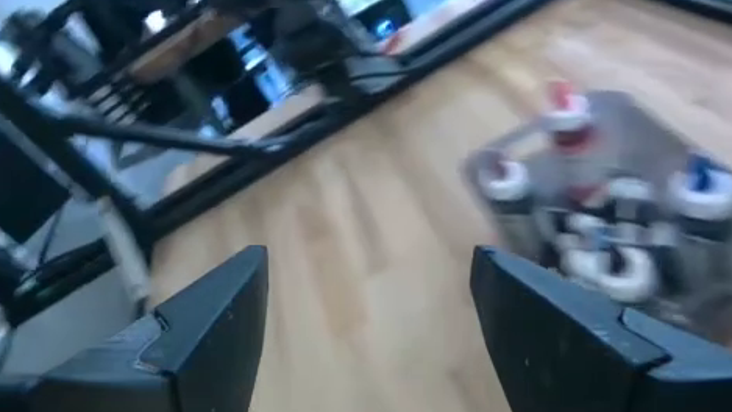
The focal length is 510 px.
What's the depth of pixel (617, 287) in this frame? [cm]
28.5
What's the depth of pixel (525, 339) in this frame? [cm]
8.8
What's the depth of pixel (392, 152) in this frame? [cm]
63.7
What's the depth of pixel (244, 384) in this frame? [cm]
8.5
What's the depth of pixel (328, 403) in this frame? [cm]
43.3
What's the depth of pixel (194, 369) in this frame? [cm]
6.2
